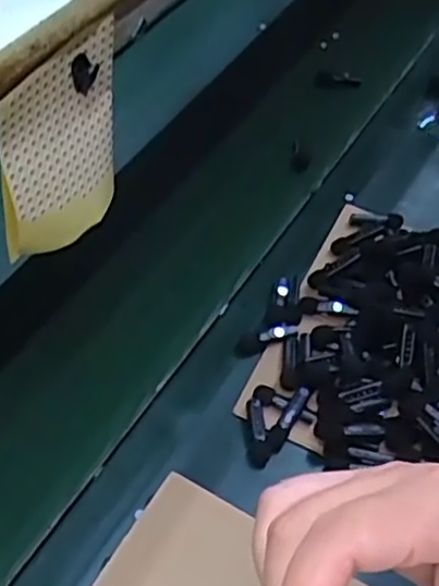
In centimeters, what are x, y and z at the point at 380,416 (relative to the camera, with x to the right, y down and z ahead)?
(15.9, 12.3, 71.5)

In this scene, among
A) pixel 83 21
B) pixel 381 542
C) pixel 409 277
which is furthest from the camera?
pixel 409 277

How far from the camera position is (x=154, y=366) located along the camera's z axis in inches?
43.43

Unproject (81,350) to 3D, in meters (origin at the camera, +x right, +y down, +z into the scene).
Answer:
(-0.210, 0.087, 1.077)

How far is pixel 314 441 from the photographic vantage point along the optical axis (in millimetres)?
717

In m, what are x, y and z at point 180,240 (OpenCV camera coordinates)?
(-0.060, -0.077, 1.086)

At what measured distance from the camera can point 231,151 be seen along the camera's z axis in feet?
3.402

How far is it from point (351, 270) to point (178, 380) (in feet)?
0.776

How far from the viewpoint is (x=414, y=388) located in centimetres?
74.4

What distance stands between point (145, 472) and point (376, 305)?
12.10 inches

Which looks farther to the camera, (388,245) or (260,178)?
(260,178)

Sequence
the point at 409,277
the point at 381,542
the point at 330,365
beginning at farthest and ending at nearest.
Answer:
the point at 409,277 → the point at 330,365 → the point at 381,542

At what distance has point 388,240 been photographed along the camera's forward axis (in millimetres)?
853

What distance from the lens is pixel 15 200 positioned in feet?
1.287

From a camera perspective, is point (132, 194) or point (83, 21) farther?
point (132, 194)

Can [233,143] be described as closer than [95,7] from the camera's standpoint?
No

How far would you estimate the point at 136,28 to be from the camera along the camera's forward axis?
1.414 ft

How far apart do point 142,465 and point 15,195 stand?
0.371 metres

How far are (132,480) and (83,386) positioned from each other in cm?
40.8

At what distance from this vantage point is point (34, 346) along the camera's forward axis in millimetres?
1064

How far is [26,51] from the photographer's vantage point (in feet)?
1.124

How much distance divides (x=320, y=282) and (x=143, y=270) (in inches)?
13.82

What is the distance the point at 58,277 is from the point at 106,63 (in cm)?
69.4
